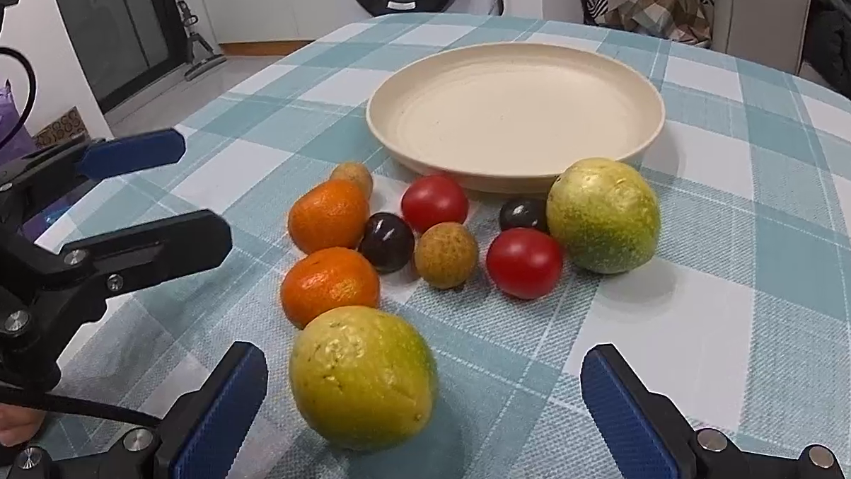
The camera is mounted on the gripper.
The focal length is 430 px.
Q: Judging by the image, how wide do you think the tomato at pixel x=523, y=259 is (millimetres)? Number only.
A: 31
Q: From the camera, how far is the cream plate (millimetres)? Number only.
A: 287
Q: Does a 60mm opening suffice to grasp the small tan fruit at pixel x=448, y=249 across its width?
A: Yes.
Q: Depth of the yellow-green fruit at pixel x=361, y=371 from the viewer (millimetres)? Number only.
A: 116
